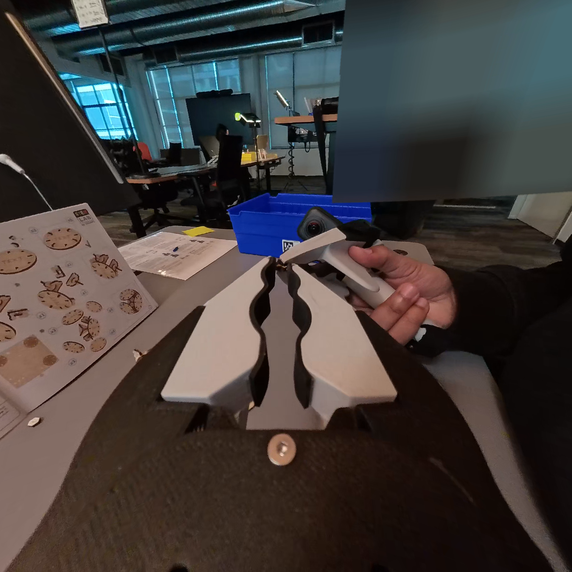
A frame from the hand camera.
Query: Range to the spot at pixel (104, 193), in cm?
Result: 35.2 cm
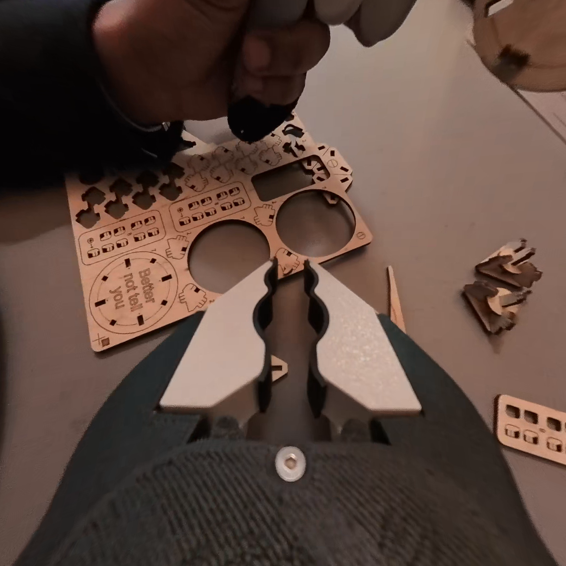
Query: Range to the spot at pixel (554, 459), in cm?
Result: 12.5 cm
